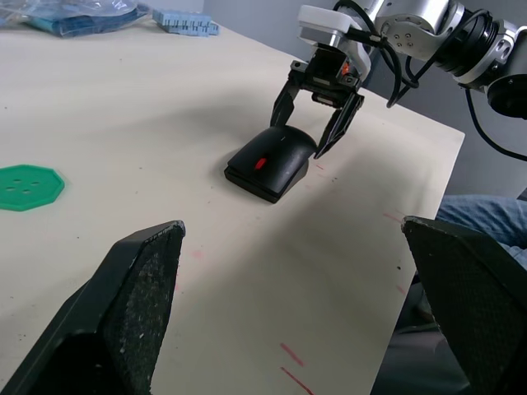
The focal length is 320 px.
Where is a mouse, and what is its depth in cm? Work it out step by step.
Position in the image: (272, 164)
Edge pixels: (251, 140), (295, 184)
Size in pixels = √((295 - 251)² + (184 - 140)²) = 62 px
Actual size ≈ 6.3 cm
Distance = focal length · actual size / size in pixels = 320 · 6.3 / 62 = 32.5 cm
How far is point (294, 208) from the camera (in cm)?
28.6
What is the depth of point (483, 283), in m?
0.067
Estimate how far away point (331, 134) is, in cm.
34.5
